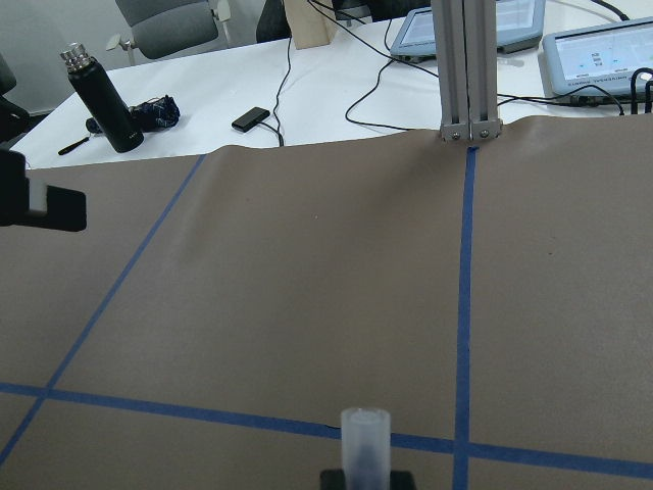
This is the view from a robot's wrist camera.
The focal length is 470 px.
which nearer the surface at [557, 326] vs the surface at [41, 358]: the surface at [557, 326]
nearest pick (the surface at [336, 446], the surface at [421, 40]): the surface at [336, 446]
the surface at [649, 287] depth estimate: 38 cm
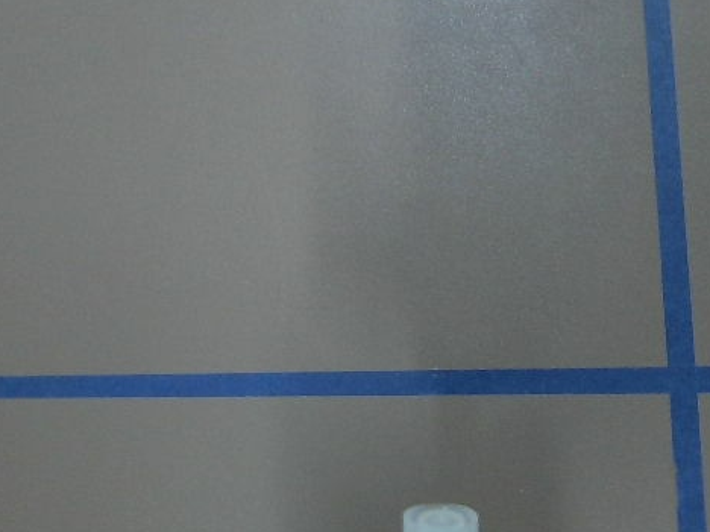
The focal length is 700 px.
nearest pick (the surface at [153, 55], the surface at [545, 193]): the surface at [545, 193]
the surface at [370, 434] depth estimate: 29 cm
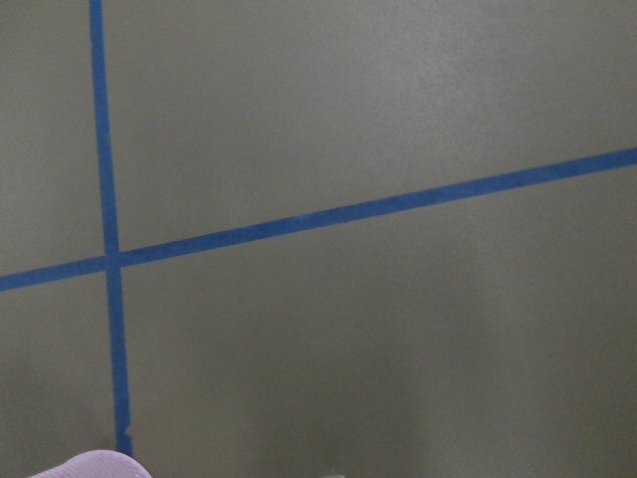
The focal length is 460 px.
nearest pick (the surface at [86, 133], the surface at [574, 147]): the surface at [574, 147]
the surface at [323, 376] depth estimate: 26 cm
